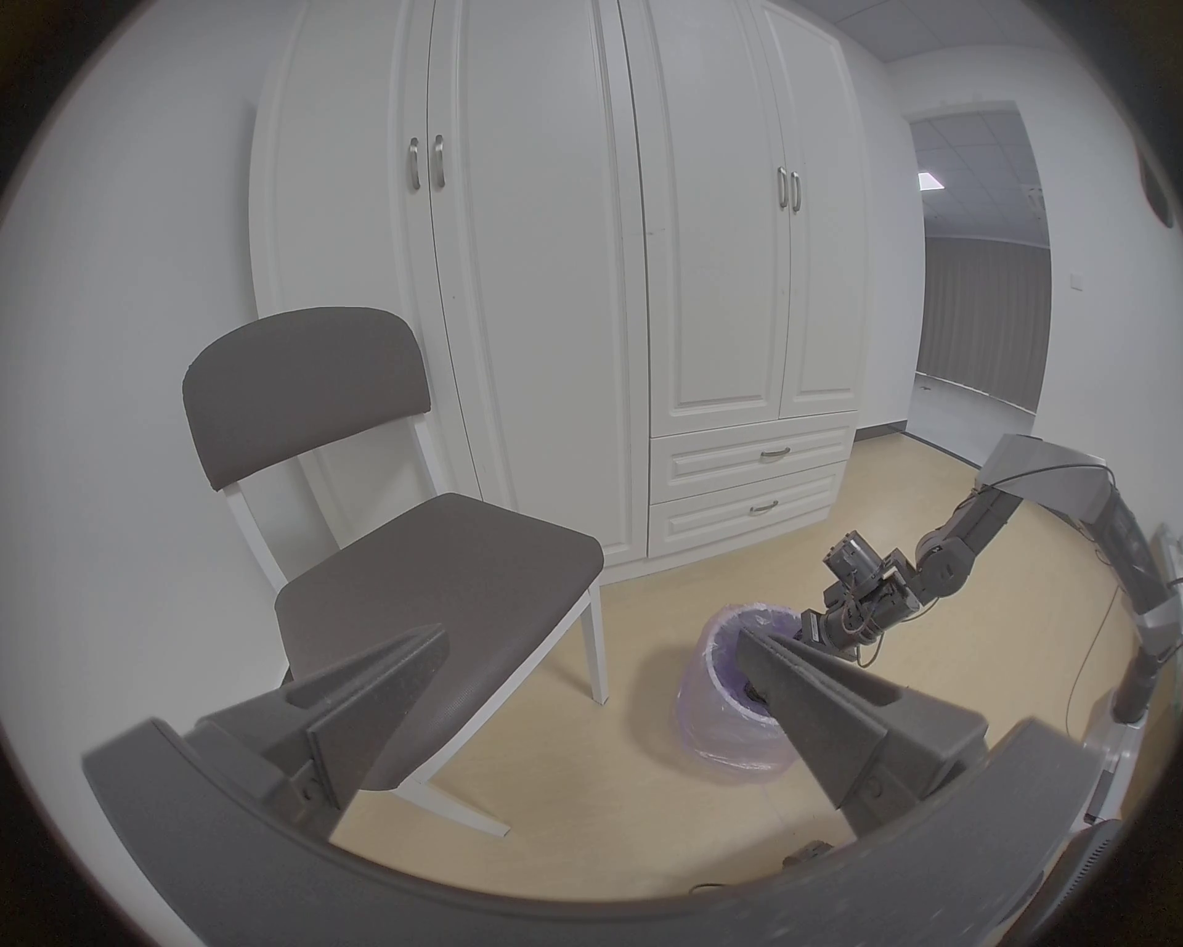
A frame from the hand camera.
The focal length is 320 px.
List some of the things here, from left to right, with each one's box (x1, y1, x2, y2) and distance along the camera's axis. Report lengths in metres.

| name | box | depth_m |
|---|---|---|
| brown chair | [182, 308, 607, 835] | 0.359 |
| trash can | [675, 603, 801, 782] | 0.379 |

